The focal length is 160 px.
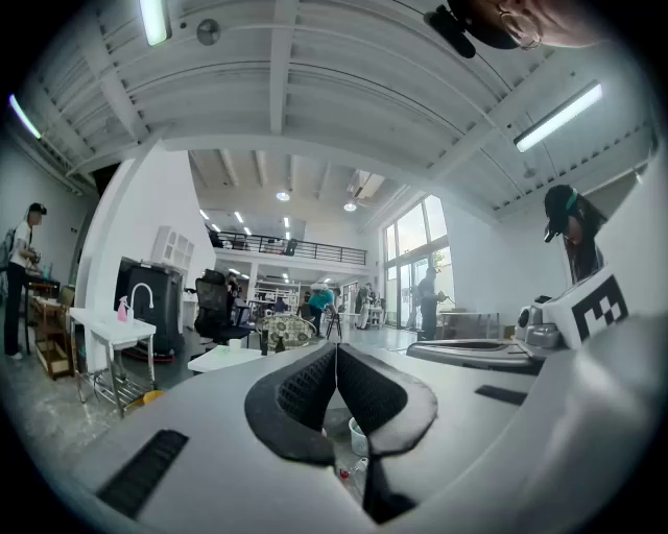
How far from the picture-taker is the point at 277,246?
6.515 meters

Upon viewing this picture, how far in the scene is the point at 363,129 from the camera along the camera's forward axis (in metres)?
1.308

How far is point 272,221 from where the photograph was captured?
6458 millimetres

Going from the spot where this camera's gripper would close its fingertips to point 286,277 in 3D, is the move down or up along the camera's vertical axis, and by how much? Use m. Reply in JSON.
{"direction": "down", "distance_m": 0.455}

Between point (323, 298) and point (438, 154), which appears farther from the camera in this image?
point (323, 298)

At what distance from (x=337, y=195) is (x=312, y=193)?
115.3 cm

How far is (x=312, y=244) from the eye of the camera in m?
6.756

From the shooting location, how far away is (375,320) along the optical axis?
5.657m

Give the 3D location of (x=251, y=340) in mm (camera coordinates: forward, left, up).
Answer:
(2565, 1615, -1402)

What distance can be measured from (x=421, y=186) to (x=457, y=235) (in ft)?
7.067

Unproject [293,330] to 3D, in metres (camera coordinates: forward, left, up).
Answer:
(1.145, 0.337, -0.500)

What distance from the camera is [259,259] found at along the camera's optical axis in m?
6.046

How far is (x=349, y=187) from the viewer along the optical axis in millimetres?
5722

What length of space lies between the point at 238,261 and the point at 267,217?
2215 millimetres

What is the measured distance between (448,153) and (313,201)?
6.096 metres

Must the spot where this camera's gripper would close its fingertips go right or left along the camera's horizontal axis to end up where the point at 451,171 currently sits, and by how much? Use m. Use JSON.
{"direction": "right", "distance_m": 1.366}

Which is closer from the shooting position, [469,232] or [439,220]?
[469,232]

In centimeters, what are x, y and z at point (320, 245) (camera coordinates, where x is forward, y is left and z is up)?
(679.9, 71.1, 89.8)

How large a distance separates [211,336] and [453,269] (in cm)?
439.6

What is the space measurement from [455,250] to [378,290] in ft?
11.574

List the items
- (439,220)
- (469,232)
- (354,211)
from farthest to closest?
1. (354,211)
2. (439,220)
3. (469,232)

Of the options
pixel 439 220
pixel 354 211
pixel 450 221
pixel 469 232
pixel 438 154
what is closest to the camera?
pixel 438 154

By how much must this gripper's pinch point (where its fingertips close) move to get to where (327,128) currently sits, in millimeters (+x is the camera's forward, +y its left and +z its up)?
(1205, 111, 1476)

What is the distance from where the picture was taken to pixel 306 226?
6653 millimetres

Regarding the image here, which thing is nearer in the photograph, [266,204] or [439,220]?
[439,220]

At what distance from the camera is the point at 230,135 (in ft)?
3.551

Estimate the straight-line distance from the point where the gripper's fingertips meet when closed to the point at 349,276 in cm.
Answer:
681.3
